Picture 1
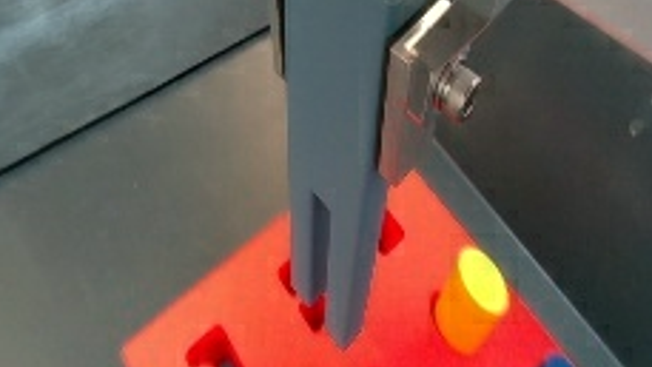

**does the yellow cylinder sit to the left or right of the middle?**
Right

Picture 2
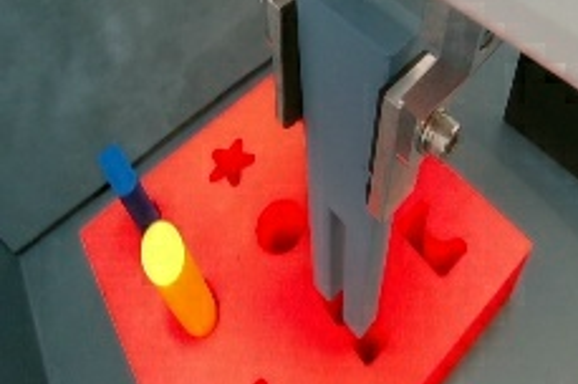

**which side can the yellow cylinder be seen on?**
Left

